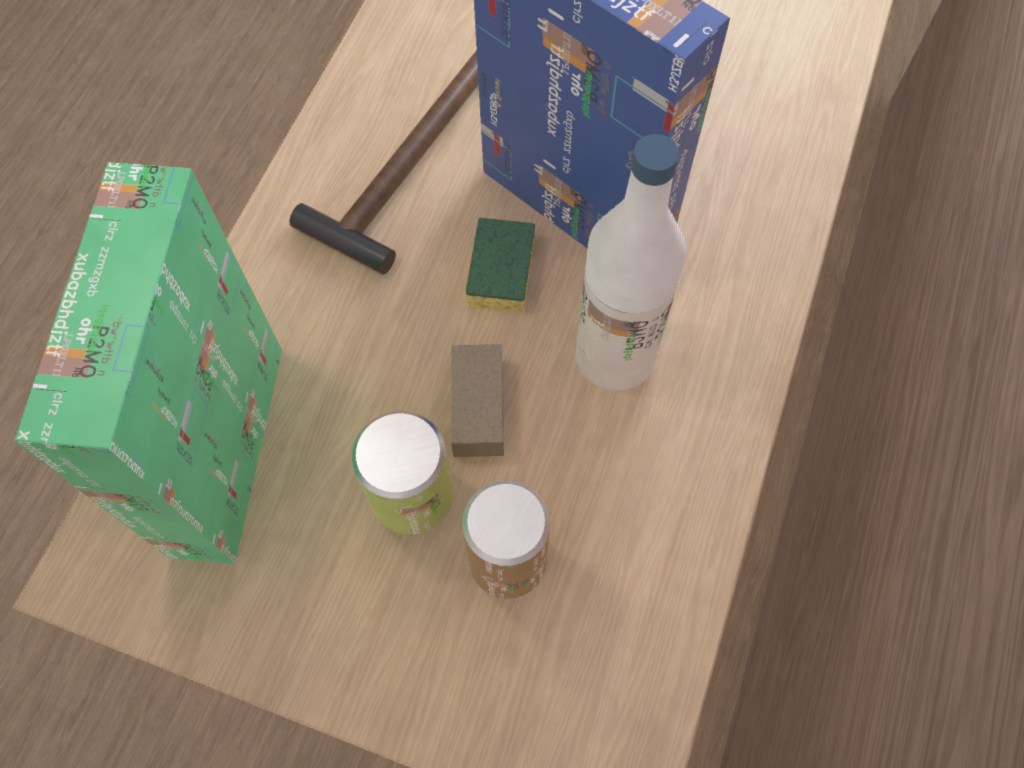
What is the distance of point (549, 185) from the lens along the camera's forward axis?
92.1 centimetres

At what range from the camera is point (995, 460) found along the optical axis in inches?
30.89

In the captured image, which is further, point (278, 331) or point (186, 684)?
point (186, 684)

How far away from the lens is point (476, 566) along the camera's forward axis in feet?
2.458

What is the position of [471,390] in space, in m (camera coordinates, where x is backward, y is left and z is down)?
(-0.857, 0.036, 0.006)

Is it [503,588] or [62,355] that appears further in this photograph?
[503,588]

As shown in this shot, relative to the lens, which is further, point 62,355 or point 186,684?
point 186,684

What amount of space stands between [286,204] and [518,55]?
1.028 feet

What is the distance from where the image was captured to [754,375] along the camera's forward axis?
89.9 centimetres

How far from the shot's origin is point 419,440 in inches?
29.77

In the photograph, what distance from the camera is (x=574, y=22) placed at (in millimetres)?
719

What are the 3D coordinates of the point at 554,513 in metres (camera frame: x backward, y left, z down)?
(-0.844, -0.038, 0.114)

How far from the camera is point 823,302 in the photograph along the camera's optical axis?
74.78 inches

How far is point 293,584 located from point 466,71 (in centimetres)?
56.4

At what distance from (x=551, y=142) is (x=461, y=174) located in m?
0.162

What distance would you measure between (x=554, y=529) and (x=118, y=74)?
1.814 meters

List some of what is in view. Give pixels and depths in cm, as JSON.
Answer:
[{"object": "box", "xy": [477, 401], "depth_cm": 85.2}]

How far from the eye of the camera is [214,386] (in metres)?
0.740
